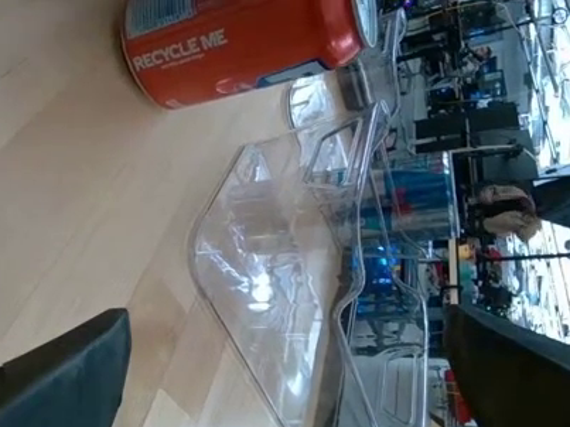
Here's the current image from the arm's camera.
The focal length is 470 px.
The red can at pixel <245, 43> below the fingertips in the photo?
No.

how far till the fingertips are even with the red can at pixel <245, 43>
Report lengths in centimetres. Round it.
That'd be 15cm.

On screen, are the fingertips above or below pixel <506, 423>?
The fingertips appear above pixel <506, 423> in the camera image.

